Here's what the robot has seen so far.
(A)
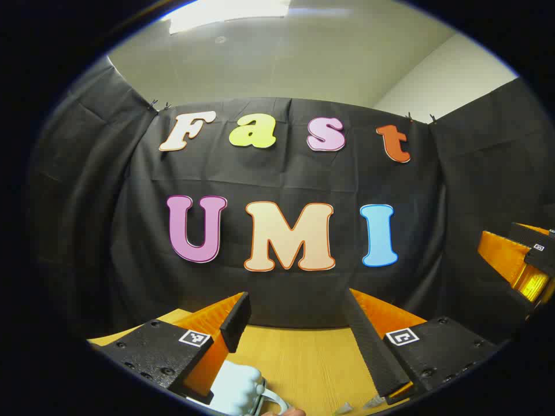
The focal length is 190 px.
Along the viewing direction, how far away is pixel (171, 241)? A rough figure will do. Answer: about 702 mm
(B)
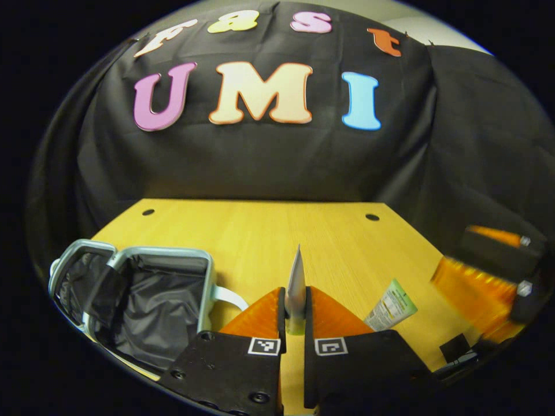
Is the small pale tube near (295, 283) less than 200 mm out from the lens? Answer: yep
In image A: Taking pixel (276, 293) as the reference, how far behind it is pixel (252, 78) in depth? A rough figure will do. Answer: about 1125 mm
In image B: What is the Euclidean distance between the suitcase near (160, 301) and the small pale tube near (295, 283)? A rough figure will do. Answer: about 305 mm
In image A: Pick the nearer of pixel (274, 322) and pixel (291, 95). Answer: pixel (274, 322)
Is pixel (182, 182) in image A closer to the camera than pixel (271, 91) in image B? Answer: nope
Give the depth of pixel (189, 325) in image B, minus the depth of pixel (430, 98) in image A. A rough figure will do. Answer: -696 mm
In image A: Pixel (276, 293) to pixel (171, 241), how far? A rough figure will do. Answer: about 505 mm
